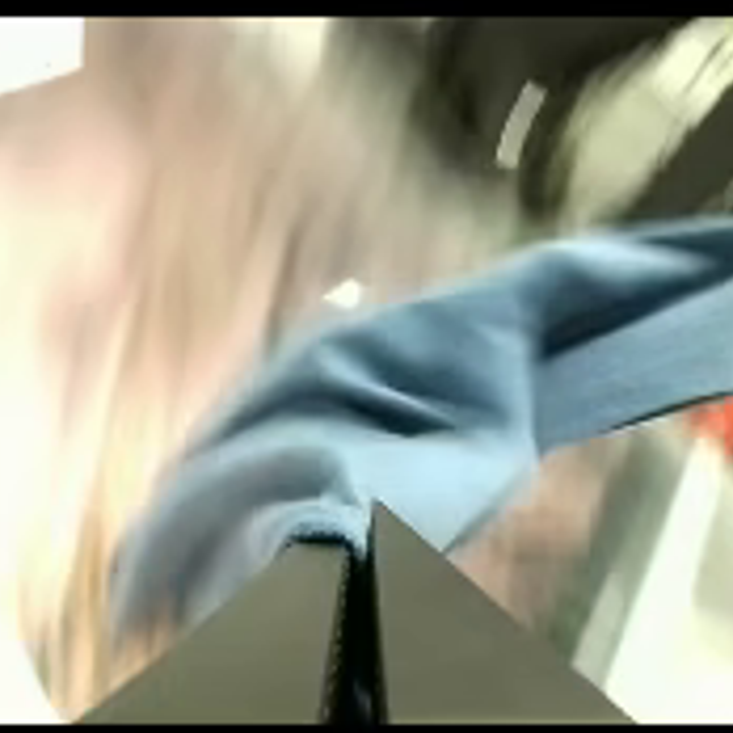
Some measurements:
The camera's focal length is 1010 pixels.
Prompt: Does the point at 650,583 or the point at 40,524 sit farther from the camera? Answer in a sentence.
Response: The point at 650,583 is the farther one.

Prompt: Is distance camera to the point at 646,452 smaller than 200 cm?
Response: yep

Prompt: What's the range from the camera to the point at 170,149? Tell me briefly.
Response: Approximately 93.0 cm.

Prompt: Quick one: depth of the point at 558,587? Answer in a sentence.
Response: I'd estimate 88.2 cm.

